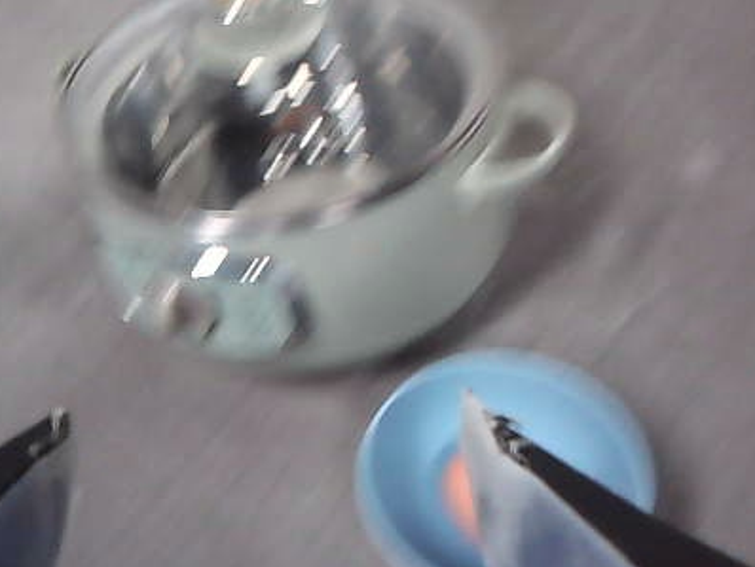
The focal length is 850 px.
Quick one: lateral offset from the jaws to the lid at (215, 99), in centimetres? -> 3.7 centimetres to the left, roughly.
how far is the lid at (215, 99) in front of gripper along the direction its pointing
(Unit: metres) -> Looks like 0.432 metres.
